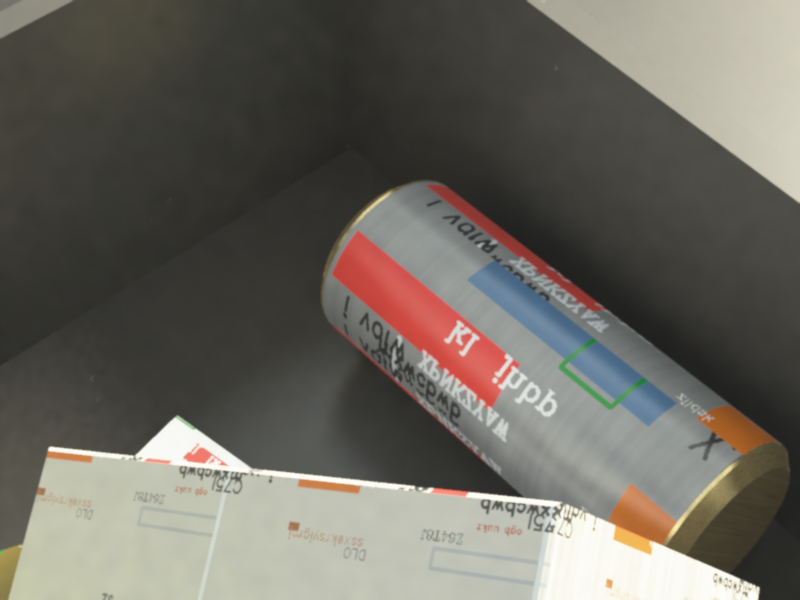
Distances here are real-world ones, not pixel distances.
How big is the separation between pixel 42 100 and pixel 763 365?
0.665 ft

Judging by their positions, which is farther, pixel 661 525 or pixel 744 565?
pixel 744 565

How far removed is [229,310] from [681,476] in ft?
0.557

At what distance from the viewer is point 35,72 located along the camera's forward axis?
0.378m

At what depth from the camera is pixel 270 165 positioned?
1.555 feet

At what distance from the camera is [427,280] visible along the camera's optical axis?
1.278 ft

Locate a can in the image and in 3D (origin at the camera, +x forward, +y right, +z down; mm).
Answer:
(548, 378), at (366, 38, 20)

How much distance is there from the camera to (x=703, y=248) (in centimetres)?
36.9

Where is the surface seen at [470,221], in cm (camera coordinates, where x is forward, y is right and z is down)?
(40.3, 2.0, -2.2)

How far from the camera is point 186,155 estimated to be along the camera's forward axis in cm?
44.2

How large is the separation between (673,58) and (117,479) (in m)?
0.323

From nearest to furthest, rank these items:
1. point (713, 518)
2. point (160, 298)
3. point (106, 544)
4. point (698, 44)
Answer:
point (106, 544)
point (713, 518)
point (160, 298)
point (698, 44)

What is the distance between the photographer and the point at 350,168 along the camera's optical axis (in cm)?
49.4

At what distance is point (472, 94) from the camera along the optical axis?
417mm

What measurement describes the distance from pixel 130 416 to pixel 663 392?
0.165m

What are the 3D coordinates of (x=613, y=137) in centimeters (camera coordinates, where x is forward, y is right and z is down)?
(37.4, 5.5, -4.2)

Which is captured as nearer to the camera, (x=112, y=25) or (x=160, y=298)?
(x=112, y=25)

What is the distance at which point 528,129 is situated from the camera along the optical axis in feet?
1.325
